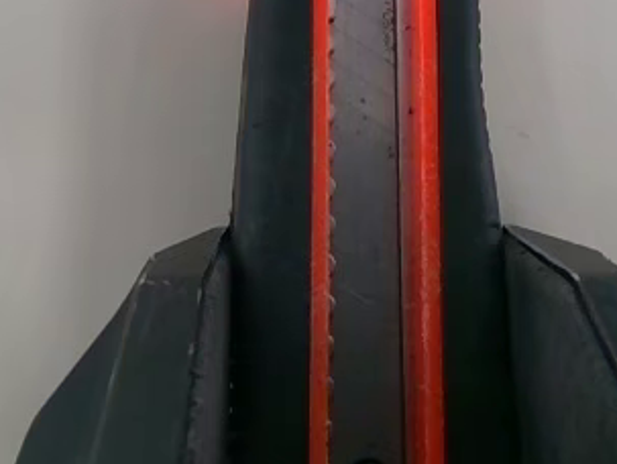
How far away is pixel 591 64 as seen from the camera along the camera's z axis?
0.337 ft

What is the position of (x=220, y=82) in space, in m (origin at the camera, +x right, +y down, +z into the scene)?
(-0.011, -0.018, 0.097)

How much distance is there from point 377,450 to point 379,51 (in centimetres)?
4.9

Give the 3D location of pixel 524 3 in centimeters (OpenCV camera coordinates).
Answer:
(2.8, -3.0, 10.3)

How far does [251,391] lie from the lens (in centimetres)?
8.3

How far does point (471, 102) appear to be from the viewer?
0.317 ft

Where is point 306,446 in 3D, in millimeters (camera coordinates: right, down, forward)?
(0, 22, 81)

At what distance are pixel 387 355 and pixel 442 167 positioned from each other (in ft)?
0.073

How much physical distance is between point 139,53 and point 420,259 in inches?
1.71

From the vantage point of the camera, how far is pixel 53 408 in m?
0.068

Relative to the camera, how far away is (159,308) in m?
0.074

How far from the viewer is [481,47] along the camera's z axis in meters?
0.100

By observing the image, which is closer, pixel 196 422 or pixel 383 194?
pixel 196 422

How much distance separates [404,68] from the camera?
9.9 cm

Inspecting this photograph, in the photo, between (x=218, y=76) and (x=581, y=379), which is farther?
(x=218, y=76)

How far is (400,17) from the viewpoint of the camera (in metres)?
0.102

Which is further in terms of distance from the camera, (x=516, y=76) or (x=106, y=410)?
(x=516, y=76)

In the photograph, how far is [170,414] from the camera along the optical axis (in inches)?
2.46
